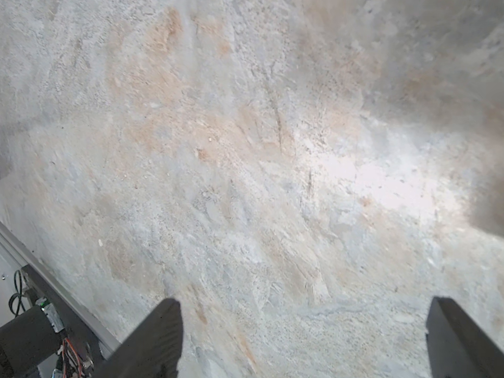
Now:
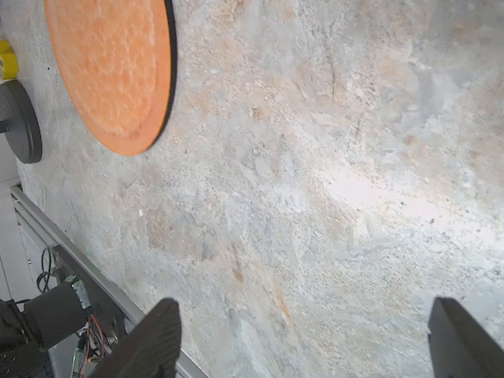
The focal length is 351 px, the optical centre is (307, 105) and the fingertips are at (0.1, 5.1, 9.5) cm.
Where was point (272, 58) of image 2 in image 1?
[212, 97]
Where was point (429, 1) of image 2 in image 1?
[380, 47]
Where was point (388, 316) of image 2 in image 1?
out of view
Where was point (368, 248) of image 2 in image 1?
[329, 308]
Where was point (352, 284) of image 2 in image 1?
[316, 341]
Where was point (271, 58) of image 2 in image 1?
[211, 96]
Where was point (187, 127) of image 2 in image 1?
[134, 162]
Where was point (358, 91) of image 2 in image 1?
[307, 142]
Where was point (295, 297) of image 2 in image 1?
[260, 346]
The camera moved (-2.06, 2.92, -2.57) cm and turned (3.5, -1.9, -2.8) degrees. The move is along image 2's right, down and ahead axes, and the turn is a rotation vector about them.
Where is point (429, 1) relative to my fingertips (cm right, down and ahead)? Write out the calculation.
Match in image 1: (380, 47)
Lens distortion: small
Without the rotation = (380, 47) rotated by (-3.5, 1.9, 2.8) degrees = (394, 72)
Parallax in y = 72 − 1 = 71 px
Pixels from centre = 72 − 105 = -33 px
Depth = (focal length × move down − pixels from centre × move ahead) ÷ parallax = (351 × 2.92 − (-33) × (-2.57)) ÷ 71 = (1024.92 − 84.81) ÷ 71 = 940.11 ÷ 71 = 13.2 cm
Right of the camera ≈ 4.6 cm
Down from the camera ≈ -3.7 cm
From the fingertips = (right, down, depth) − fingertips = (4.6, -3.7, 13.2) − (0.1, 5.1, 9.5) = (4.5, -8.8, 3.7) cm
Would closing now pinch that exact spot? no
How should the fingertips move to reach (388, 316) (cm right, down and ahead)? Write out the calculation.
Match in image 1: out of view, so can't triangulate
Depth by eye ≈ 18.5 cm
Right of the camera ≈ 4.3 cm
Down from the camera ≈ 10.4 cm
From the fingertips = (right, down, depth) − fingertips = (4.3, 10.4, 18.5) − (0.1, 5.1, 9.5) = (4.2, 5.3, 9.0) cm
Would closing now pinch that exact spot? no
